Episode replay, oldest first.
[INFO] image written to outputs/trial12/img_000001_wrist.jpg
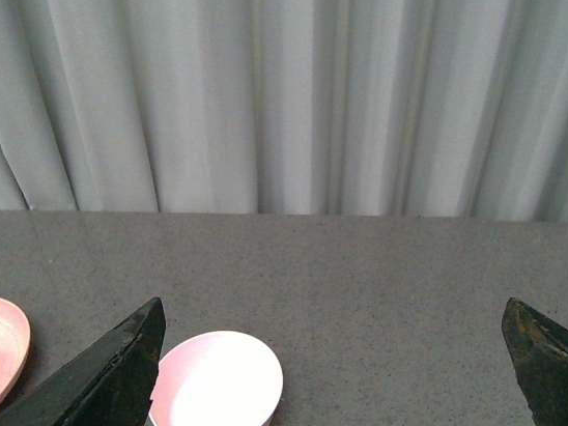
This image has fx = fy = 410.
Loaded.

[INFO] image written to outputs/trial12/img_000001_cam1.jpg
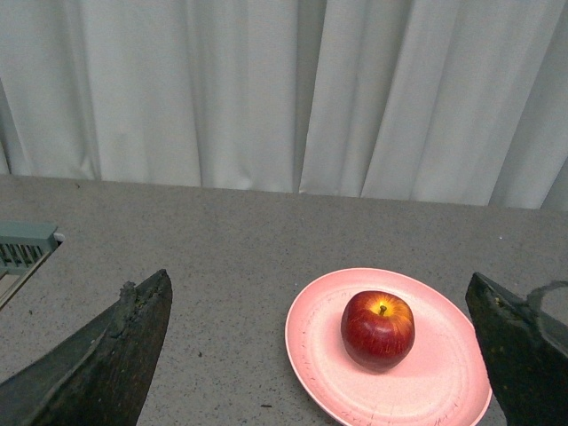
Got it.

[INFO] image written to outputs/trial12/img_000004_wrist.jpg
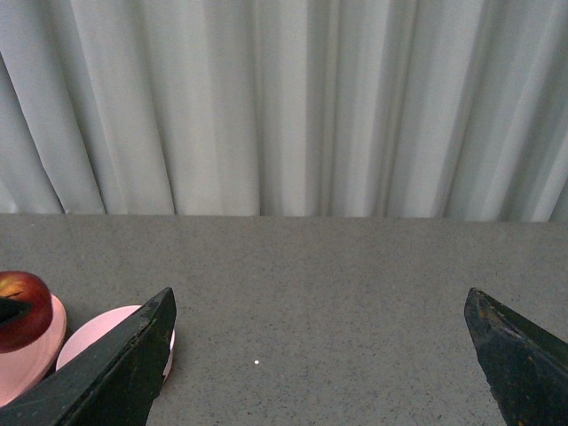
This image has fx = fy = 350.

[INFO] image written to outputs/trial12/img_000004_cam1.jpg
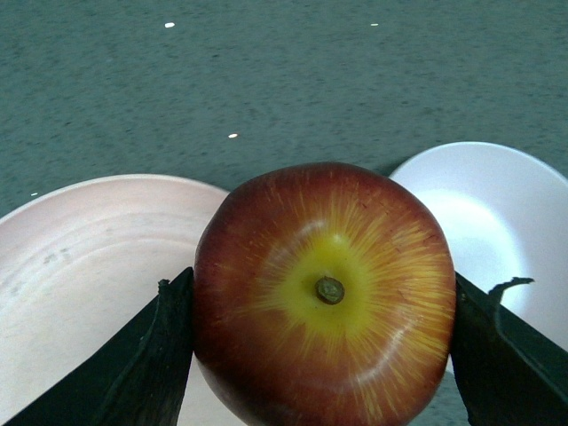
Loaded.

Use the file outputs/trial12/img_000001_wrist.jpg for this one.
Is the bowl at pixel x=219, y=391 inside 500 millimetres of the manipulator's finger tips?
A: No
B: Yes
B: Yes
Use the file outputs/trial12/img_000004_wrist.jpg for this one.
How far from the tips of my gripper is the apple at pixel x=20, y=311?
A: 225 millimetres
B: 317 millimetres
B: 317 millimetres
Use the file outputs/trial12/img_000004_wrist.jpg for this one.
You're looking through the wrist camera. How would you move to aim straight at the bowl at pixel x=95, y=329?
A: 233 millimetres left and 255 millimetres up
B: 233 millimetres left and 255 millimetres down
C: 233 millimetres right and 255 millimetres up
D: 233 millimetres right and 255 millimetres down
B: 233 millimetres left and 255 millimetres down
